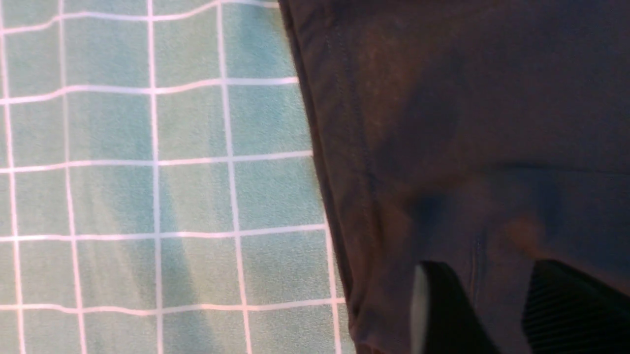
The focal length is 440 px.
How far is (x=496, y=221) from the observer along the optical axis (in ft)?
0.709

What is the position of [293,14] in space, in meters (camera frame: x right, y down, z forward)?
(-0.012, -0.085, 0.225)

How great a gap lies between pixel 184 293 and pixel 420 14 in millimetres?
187

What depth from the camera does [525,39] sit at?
0.211 metres

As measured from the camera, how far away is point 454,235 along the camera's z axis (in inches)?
8.62

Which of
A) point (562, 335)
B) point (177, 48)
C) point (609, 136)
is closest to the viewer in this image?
point (562, 335)

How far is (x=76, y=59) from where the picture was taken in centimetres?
24.2

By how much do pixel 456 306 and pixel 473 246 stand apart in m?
0.134

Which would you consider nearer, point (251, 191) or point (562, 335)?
point (562, 335)

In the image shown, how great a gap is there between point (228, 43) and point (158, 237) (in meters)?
0.109

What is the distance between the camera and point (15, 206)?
0.817 feet

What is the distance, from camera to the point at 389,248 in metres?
0.223

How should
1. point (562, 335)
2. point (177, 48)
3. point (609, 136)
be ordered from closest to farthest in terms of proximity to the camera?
point (562, 335)
point (609, 136)
point (177, 48)

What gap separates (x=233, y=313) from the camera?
0.768ft

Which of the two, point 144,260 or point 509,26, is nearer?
point 509,26

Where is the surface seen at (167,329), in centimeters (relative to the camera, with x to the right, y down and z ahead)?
(-8.0, 7.9, 23.9)

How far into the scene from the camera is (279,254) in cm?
23.1

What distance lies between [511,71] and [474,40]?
0.076 ft

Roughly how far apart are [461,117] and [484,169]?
0.028 m

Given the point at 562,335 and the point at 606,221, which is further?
the point at 606,221

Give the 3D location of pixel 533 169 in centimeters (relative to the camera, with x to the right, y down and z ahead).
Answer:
(10.3, -0.6, 21.3)

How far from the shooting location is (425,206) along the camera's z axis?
22.0cm

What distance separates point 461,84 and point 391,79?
3.4 cm
